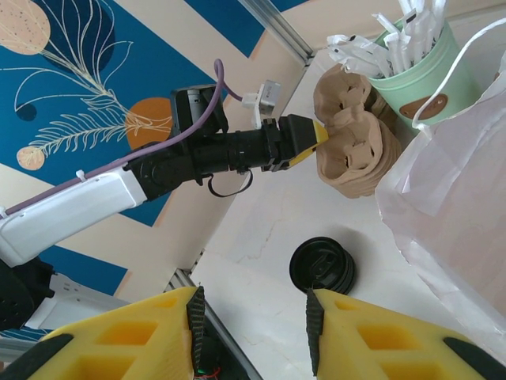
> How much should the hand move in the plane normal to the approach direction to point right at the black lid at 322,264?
Right by 10.3 cm and down by 24.1 cm.
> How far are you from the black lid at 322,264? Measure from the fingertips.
Roughly 40.1 cm.
